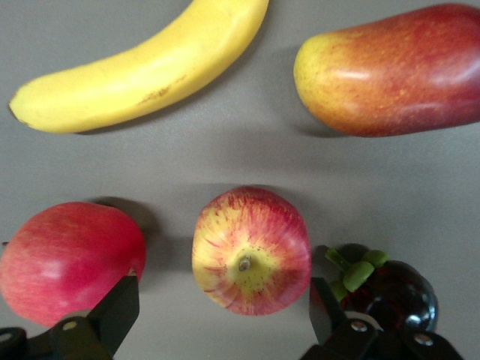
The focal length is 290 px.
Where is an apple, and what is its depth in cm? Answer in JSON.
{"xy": [250, 250], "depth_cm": 15.2}
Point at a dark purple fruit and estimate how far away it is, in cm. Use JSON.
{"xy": [389, 293], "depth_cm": 17.0}
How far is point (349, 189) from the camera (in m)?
0.205
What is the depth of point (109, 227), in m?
0.170
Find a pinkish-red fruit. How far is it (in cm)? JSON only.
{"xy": [70, 259], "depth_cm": 14.9}
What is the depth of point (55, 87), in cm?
16.8
